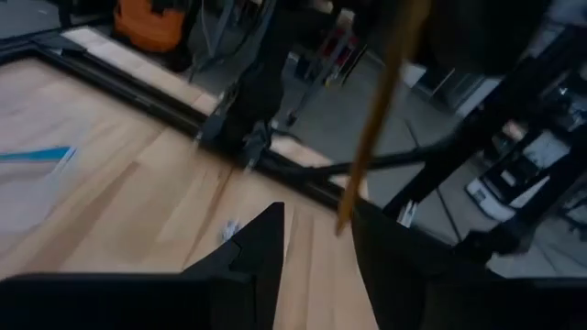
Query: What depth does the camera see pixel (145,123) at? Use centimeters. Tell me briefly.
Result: The camera sees pixel (145,123) at a depth of 53.5 centimeters.
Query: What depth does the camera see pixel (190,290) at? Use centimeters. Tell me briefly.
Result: The camera sees pixel (190,290) at a depth of 3.4 centimeters.
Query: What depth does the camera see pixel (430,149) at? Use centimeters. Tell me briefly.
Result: The camera sees pixel (430,149) at a depth of 53.0 centimeters.
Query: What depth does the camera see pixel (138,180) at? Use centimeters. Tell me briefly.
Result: The camera sees pixel (138,180) at a depth of 44.0 centimeters.
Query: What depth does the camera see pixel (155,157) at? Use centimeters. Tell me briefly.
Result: The camera sees pixel (155,157) at a depth of 48.9 centimeters.
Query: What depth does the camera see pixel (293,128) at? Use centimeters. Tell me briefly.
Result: The camera sees pixel (293,128) at a depth of 268.4 centimeters.
